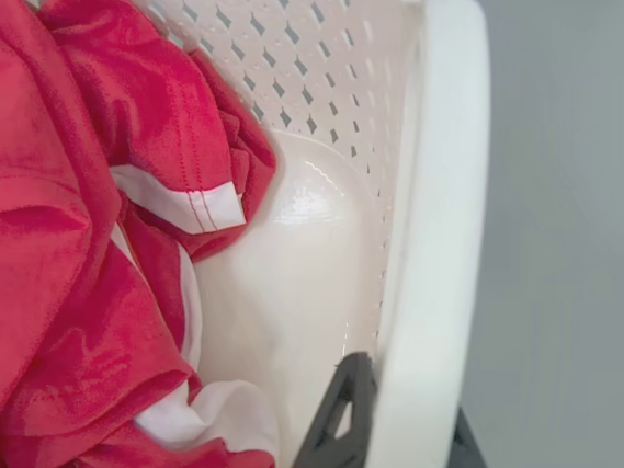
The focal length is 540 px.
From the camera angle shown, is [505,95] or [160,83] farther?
[505,95]

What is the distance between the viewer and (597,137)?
0.21m

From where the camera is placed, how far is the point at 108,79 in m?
0.18

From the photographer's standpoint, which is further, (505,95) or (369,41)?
(505,95)

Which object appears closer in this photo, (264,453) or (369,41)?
(369,41)

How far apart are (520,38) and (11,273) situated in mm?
210

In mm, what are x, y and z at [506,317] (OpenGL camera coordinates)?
(78, -34, -209)

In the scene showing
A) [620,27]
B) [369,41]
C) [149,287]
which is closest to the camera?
[369,41]

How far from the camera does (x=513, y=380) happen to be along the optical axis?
0.20 m

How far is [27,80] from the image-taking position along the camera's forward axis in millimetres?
165

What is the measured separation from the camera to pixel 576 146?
0.710 feet

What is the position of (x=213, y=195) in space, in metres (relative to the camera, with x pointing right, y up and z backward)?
(-0.033, 0.012, -0.191)

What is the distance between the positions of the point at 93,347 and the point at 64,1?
101mm

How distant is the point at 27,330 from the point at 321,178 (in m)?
0.10

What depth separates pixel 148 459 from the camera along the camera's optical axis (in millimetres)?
162

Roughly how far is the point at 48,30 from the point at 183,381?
0.378 feet

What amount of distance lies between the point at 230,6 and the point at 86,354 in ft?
0.36

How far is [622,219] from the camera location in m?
0.21

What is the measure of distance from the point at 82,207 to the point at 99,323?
1.34 inches

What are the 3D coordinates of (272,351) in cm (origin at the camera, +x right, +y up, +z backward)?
(-1.5, -4.5, -20.5)

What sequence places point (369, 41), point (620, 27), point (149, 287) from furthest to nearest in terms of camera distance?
point (620, 27) → point (149, 287) → point (369, 41)

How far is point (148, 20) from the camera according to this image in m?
0.18

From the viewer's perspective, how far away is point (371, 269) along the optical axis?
199 mm
